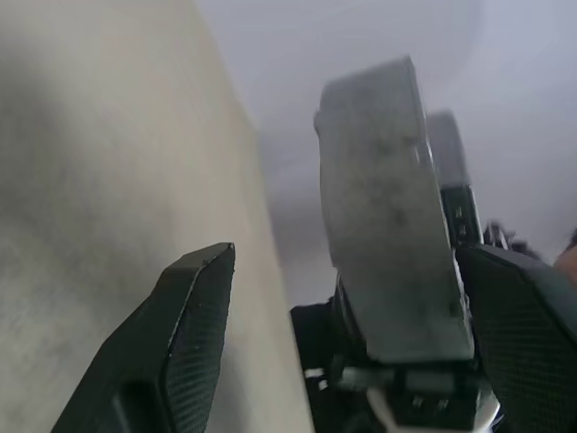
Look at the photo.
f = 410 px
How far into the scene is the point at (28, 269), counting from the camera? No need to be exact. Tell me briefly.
0.16 m or so.

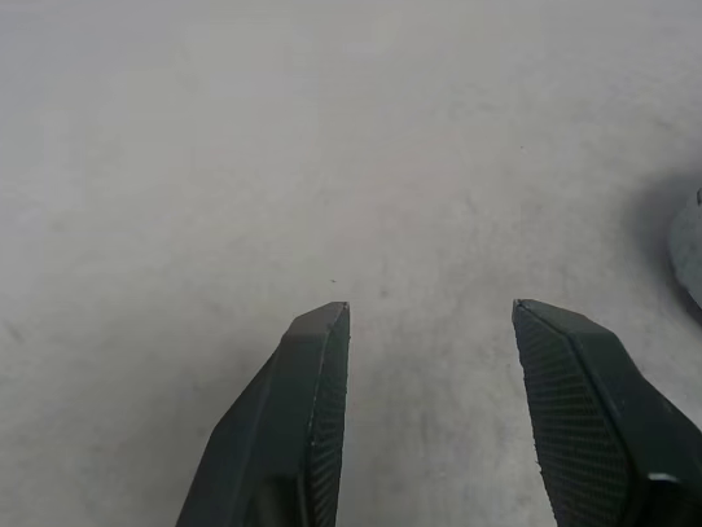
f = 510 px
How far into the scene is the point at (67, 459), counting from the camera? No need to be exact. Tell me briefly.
0.14 m or so.

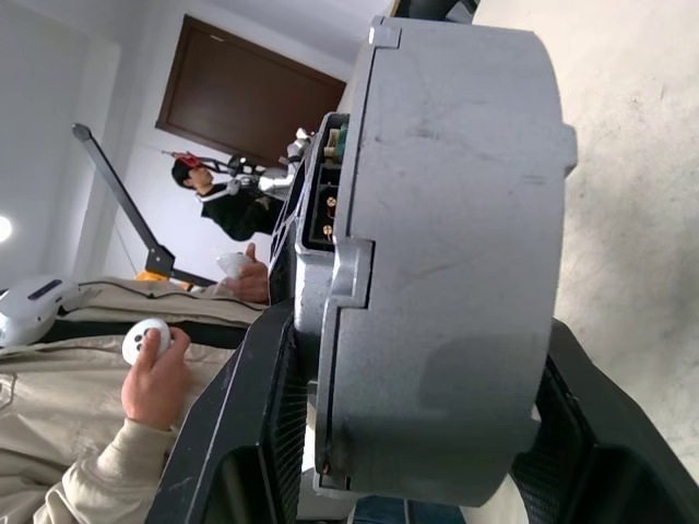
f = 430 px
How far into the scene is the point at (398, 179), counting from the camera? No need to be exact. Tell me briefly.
0.07 m or so.

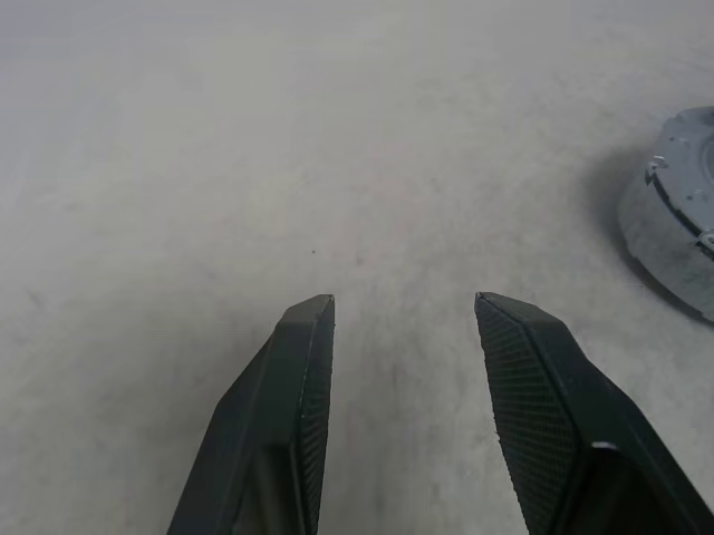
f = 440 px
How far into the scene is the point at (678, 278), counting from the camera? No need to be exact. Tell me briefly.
0.15 m or so.

